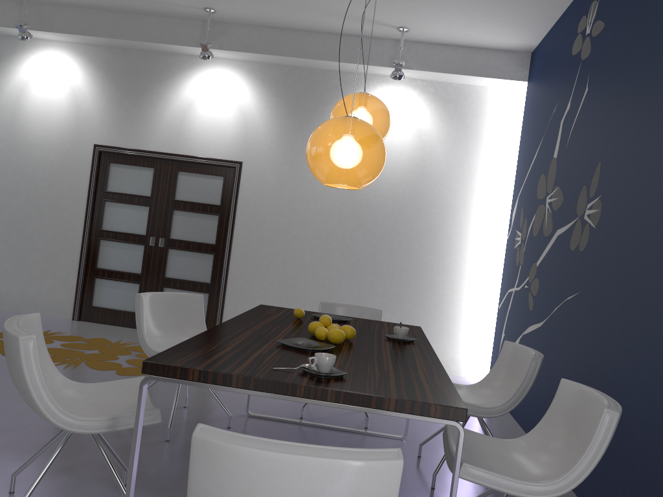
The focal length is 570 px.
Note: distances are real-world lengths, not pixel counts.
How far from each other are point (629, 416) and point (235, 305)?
4.50 m

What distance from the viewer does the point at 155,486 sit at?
9.08ft

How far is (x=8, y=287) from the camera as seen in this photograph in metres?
6.73

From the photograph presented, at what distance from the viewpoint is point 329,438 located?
377 cm

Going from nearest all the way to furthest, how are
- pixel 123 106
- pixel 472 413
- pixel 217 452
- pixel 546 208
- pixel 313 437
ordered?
1. pixel 217 452
2. pixel 472 413
3. pixel 313 437
4. pixel 546 208
5. pixel 123 106

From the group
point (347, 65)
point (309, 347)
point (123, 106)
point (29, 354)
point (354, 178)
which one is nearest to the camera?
point (29, 354)

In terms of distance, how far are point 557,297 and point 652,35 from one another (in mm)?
1827

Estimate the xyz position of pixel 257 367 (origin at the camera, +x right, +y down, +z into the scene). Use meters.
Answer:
(-0.27, 0.44, 2.12)

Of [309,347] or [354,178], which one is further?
[309,347]

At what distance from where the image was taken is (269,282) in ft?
21.3

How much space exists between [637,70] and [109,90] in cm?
553

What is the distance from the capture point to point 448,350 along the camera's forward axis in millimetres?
6332

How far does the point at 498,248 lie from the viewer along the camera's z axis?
6.29 m

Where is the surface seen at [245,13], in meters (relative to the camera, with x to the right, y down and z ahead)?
(-0.89, -2.41, 5.89)

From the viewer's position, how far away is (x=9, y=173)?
673cm

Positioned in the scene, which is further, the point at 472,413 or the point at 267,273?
the point at 267,273

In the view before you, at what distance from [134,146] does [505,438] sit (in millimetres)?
4986

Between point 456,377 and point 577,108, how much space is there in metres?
3.18

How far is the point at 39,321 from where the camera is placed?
252cm

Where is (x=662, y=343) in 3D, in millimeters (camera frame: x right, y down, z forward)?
(1494, 432, 2595)

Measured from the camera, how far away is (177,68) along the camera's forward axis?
6575 mm

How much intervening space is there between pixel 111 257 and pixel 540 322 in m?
4.76

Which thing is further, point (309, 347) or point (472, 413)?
point (472, 413)
